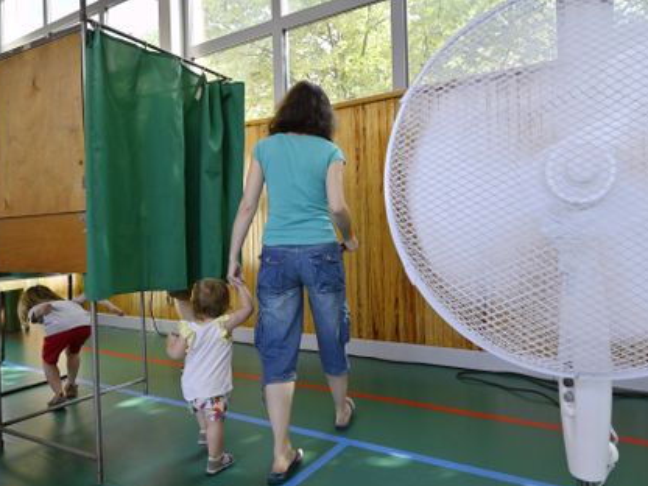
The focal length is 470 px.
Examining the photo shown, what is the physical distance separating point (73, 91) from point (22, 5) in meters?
6.49

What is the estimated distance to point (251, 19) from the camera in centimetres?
443

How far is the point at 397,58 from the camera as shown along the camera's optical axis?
3.47 metres

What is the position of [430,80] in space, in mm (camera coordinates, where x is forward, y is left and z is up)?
(661, -154, 233)

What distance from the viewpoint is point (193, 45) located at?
15.8 ft

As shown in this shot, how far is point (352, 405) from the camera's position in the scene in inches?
94.4

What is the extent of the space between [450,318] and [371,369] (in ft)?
8.60

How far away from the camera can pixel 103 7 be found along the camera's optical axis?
5.76 m

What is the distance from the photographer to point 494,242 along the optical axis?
0.61 meters

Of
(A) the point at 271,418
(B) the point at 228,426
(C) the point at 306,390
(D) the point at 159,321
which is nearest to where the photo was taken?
(A) the point at 271,418

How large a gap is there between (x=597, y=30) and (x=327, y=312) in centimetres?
147

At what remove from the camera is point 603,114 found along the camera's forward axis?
1.75ft

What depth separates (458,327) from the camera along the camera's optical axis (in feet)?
2.09

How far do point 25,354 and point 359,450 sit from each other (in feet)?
10.7

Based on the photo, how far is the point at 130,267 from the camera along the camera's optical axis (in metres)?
2.01

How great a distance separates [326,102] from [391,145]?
1269 mm

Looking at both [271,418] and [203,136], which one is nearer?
[271,418]

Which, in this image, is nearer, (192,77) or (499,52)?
(499,52)

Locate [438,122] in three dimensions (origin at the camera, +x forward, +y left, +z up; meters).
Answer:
(0.66, -0.17, 0.17)

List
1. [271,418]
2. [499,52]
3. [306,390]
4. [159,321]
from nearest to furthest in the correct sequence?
[499,52] → [271,418] → [306,390] → [159,321]

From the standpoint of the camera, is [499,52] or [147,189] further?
[147,189]

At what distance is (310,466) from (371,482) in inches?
10.5

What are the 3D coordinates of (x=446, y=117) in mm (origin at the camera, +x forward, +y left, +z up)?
(655, -175, 178)
